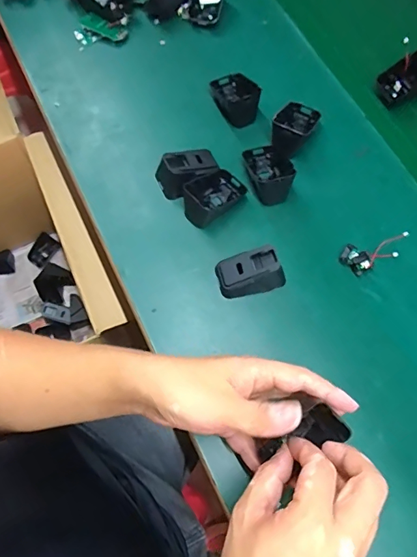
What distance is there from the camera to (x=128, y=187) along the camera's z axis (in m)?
0.515

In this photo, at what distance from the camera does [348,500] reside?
0.292 m

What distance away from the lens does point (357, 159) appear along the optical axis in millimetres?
504

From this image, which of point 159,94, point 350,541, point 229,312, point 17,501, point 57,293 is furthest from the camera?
point 57,293

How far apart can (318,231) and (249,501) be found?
0.288 m

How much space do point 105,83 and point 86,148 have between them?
95 mm

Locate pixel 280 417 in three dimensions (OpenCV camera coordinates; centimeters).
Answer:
(5.4, 10.3, 32.5)

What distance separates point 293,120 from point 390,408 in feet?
1.081

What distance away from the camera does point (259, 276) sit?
44.0 centimetres

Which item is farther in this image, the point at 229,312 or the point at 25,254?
the point at 25,254

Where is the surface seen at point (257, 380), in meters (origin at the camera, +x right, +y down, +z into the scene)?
(0.039, 0.081, 0.348)

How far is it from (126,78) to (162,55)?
5.9 cm

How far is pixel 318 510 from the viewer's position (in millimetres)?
277

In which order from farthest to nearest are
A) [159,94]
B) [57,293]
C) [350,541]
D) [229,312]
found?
[57,293], [159,94], [229,312], [350,541]

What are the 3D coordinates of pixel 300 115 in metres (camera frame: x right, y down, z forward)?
(0.108, -0.192, 0.515)

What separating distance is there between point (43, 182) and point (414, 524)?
26.27 inches

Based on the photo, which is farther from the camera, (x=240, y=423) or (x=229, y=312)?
(x=229, y=312)

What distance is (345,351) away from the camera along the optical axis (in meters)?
0.440

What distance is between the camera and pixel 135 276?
47.2cm

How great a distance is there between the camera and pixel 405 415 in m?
0.415

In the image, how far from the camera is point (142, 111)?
1.761 feet

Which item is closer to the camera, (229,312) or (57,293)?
(229,312)

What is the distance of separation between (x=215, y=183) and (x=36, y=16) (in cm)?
36.5
